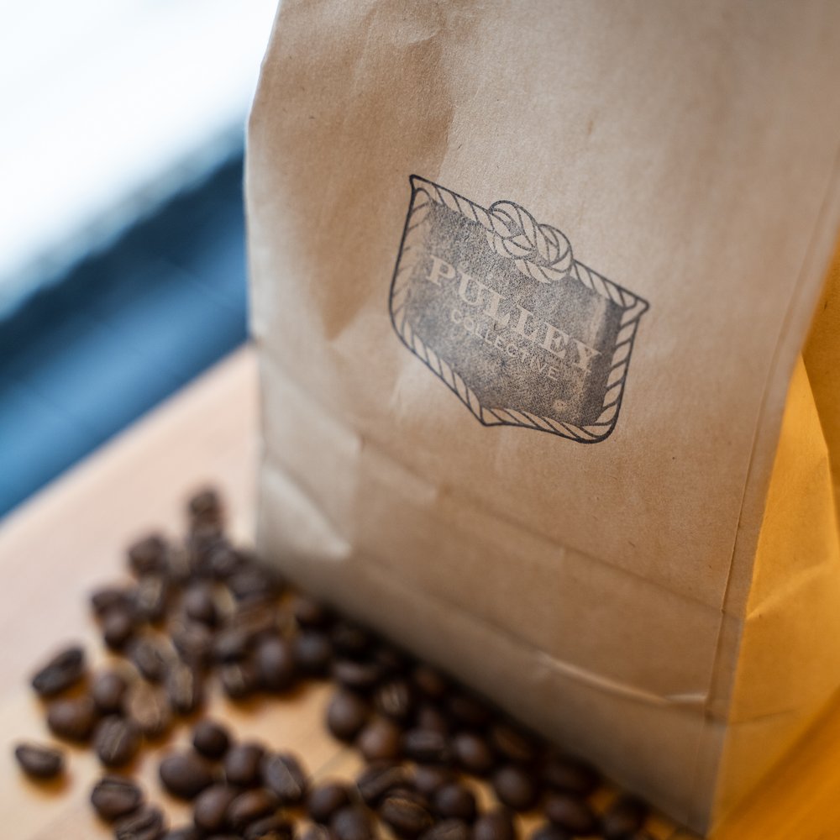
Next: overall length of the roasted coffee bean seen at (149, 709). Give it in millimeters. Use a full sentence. The estimated length of the roasted coffee bean seen at (149, 709) is 11mm.
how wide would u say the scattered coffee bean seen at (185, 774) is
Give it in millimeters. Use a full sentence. From the image, the width of the scattered coffee bean seen at (185, 774) is estimated at 9mm.
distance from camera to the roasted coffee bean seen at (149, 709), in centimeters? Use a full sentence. The depth of the roasted coffee bean seen at (149, 709) is 30.2cm.
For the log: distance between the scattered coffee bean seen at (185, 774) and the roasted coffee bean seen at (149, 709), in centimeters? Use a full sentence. A string stretched from the scattered coffee bean seen at (185, 774) to the roasted coffee bean seen at (149, 709) would measure 1.8cm.
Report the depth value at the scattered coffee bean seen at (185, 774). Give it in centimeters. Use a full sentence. In camera coordinates, the scattered coffee bean seen at (185, 774) has a depth of 28.9cm.
